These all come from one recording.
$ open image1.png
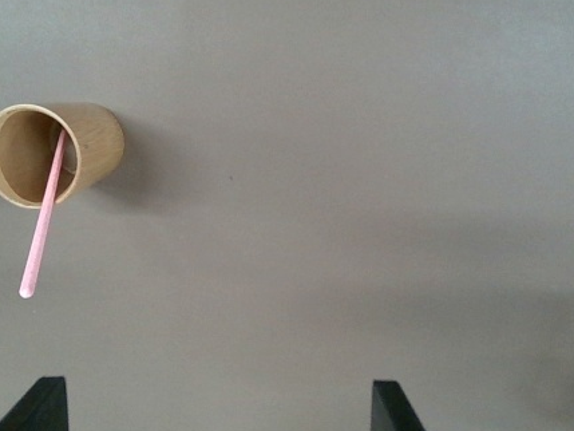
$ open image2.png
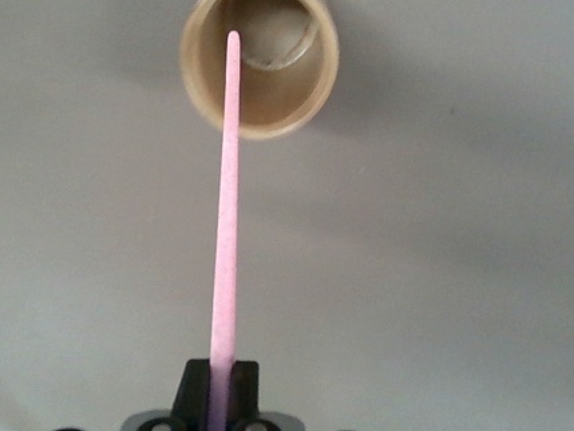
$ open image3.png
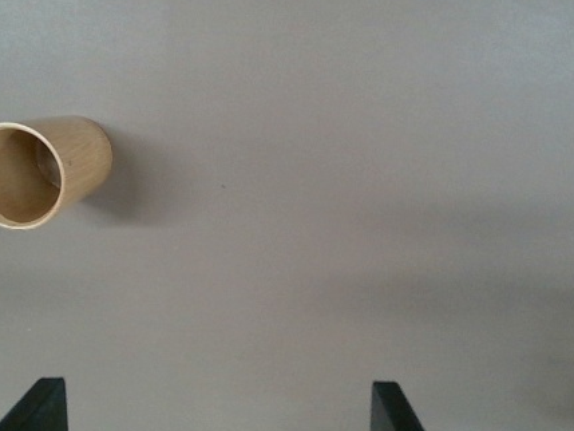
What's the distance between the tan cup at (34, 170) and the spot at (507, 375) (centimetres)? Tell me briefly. I get 54.1 cm.
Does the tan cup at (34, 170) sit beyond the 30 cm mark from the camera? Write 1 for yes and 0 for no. 1
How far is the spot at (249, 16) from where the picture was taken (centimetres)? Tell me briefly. Depth: 47.9 cm.
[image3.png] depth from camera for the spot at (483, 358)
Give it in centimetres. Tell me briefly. Roughly 57.8 cm.
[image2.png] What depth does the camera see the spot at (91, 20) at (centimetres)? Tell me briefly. Around 36.3 cm.
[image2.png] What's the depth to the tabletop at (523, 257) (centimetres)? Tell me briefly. The camera is 45.7 cm from the tabletop at (523, 257).
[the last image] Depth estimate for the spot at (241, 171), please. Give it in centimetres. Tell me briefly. That's 51.4 cm.
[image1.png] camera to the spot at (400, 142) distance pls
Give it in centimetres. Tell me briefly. Depth: 53.0 cm.
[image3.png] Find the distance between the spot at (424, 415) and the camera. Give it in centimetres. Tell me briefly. Close to 59.2 cm.
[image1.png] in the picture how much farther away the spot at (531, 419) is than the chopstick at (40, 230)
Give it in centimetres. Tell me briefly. About 23.9 cm.
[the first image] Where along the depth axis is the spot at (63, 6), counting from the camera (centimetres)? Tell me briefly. The depth is 48.2 cm.
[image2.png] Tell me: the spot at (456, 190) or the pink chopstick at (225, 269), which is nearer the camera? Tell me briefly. The pink chopstick at (225, 269) is closer.
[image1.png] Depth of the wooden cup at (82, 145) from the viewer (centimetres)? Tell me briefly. 40.2 cm, roughly.
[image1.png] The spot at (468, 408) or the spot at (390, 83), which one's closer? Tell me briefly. Going with the spot at (390, 83).
